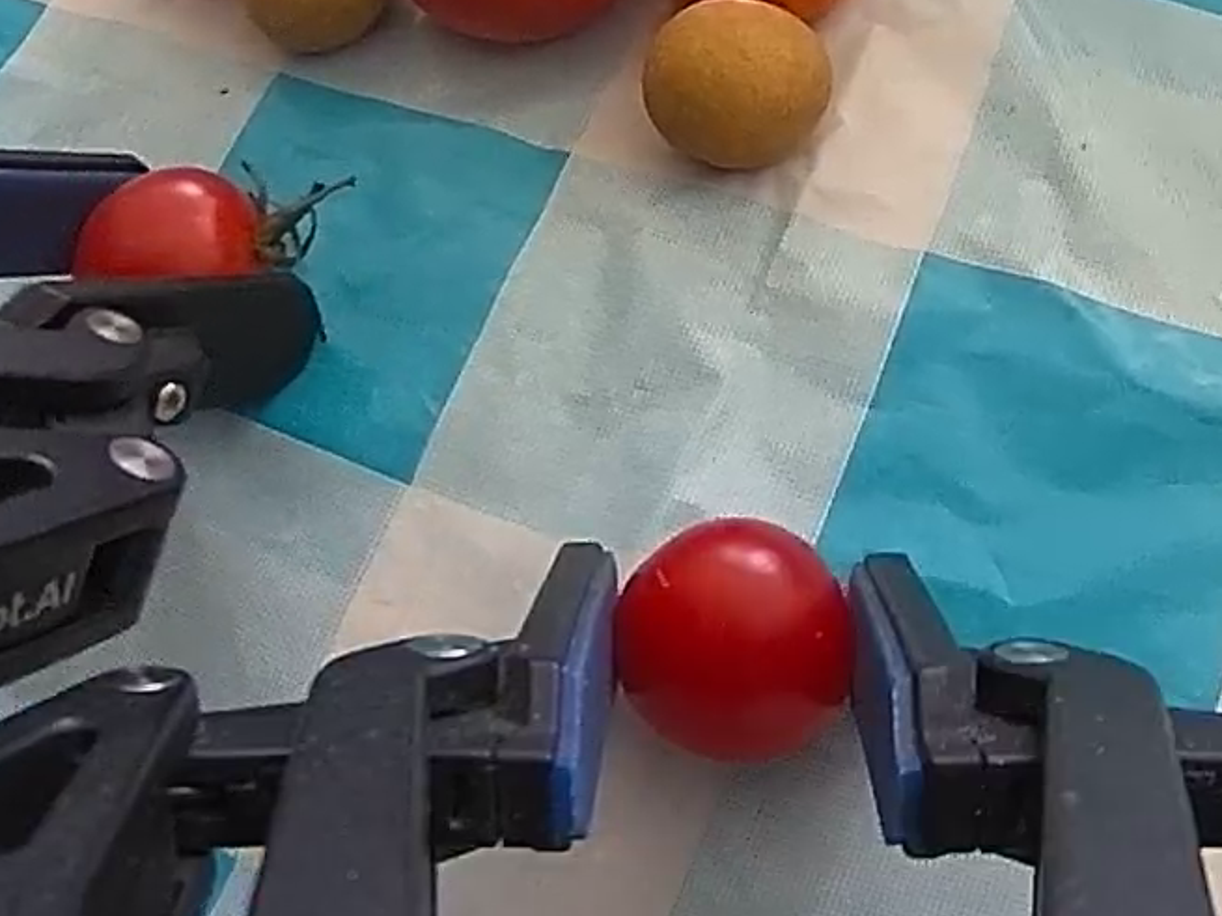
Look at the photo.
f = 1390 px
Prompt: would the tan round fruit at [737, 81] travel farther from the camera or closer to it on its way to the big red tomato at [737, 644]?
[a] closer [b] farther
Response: a

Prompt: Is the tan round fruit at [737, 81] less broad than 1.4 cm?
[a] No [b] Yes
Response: a

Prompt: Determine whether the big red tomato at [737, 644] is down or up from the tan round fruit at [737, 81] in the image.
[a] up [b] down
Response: b

